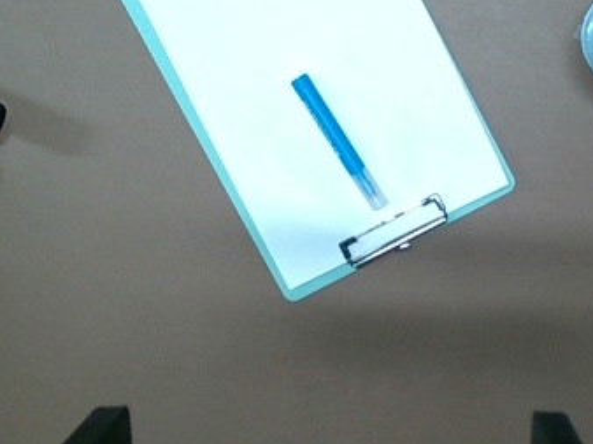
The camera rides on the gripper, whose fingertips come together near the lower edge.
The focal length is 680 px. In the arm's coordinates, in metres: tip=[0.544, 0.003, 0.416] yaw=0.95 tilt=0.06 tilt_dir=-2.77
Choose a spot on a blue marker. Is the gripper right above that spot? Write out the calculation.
Blue marker: at (302, 83)
Going straight down, the gripper lands at: (391, 211)
Offset right in the image: about -0.071 m
Offset up in the image: about 0.108 m
Image right, in the arm's axes = (cos(yaw), sin(yaw)) = (cos(0.95), sin(0.95)) = (0.582, 0.813)
Image up, in the arm's axes = (-sin(yaw), cos(yaw)) = (-0.813, 0.582)
Move = offset right * image right + offset up * image up = -0.071 * (0.582, 0.813) + 0.108 * (-0.813, 0.582) = (-0.129, 0.005) m
Target = tip + move = (0.544, 0.003) + (-0.129, 0.005) = (0.415, 0.008) m
Distance to move = sqrt((-0.129)^2 + 0.005^2) = 0.129 m
Lined up (within 0.02 m)? 0.129 >= 0.02, so no
